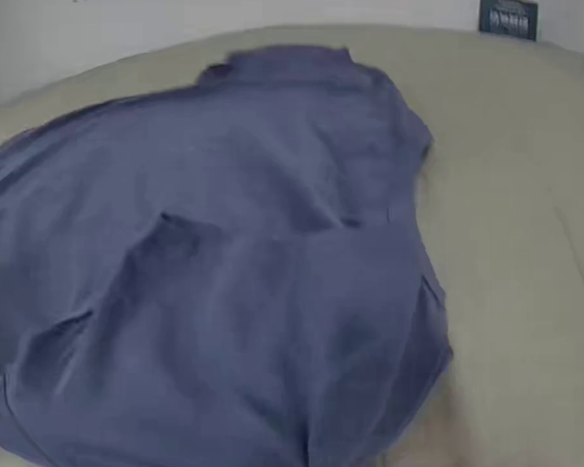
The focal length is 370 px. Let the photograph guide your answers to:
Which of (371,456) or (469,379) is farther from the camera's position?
(469,379)

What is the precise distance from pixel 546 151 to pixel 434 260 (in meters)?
0.199

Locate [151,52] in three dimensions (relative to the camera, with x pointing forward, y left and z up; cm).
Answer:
(104.0, 43.5, 58.4)

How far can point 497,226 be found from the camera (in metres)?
0.216

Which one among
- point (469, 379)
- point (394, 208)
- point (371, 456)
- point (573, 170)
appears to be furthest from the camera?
point (573, 170)

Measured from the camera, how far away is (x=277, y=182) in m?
0.255

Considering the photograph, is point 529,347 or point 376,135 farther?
point 376,135

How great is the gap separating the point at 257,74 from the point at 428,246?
330 mm

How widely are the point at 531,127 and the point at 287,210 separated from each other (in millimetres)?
279

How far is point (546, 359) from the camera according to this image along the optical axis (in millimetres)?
144

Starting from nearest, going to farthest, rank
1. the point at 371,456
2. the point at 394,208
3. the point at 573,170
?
the point at 371,456 < the point at 394,208 < the point at 573,170

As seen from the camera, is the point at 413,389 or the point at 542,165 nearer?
the point at 413,389

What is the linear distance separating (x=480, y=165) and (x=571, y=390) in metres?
0.191

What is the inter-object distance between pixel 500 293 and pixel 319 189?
12.9 cm

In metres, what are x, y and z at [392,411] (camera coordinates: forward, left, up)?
(0.132, -0.041, -0.071)

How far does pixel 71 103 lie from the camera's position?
665mm

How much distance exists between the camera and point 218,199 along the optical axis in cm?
25.0

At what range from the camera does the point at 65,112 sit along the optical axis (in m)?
0.615

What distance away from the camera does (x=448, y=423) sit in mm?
130

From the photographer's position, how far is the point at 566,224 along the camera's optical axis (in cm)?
21.4

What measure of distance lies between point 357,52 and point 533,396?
595mm

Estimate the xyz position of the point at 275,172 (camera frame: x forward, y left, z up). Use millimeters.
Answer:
(263, 12, 44)

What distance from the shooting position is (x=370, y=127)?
30.4 centimetres
